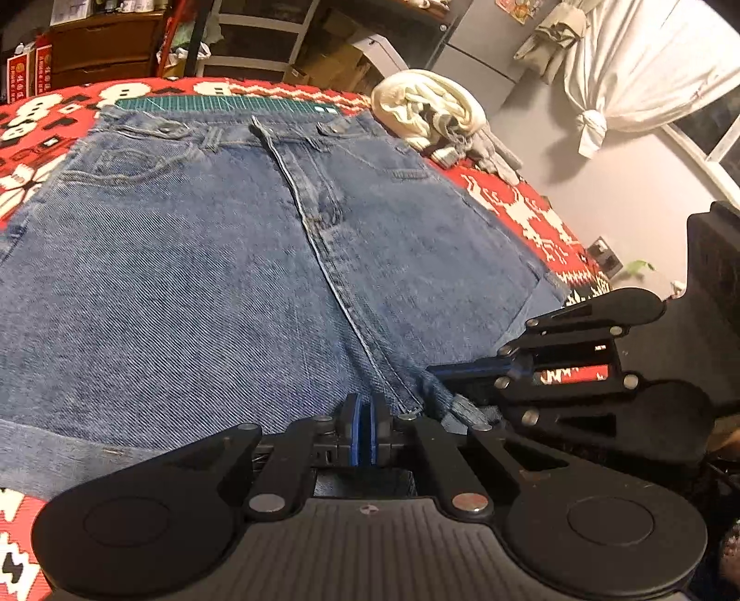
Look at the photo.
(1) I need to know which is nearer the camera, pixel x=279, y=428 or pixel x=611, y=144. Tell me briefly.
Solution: Pixel x=279, y=428.
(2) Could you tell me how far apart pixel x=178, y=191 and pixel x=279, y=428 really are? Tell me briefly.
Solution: Best guess: 17.5 cm.
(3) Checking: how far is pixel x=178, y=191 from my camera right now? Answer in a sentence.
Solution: It's about 20.1 cm away.
